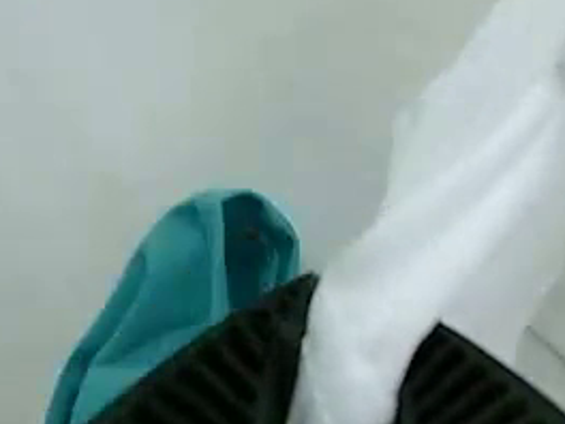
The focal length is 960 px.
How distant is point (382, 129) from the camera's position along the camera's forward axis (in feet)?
0.871

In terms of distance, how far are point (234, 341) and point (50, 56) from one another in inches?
8.14

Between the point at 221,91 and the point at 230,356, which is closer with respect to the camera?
the point at 230,356

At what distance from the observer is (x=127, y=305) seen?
10.97 inches

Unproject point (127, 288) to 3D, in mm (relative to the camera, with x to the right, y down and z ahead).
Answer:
(-43, 21, 279)

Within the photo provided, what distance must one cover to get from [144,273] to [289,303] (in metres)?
0.150

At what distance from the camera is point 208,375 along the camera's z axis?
11.2 centimetres

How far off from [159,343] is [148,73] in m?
0.080

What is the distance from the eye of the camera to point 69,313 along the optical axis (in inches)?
12.17

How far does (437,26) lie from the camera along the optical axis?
257 millimetres

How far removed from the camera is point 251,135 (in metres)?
0.281

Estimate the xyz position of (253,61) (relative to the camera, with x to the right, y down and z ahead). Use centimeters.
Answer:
(-0.8, -4.4, 28.0)

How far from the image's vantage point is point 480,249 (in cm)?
13.2

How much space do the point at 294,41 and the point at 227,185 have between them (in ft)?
0.151

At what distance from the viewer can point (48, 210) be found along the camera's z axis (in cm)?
31.0

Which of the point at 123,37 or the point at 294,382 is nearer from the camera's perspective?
the point at 294,382

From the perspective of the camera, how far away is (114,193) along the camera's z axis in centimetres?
30.0

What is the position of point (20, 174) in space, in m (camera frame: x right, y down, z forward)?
(-0.081, -0.012, 0.313)

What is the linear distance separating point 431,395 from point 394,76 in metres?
0.163

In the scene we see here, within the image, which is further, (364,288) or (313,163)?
(313,163)
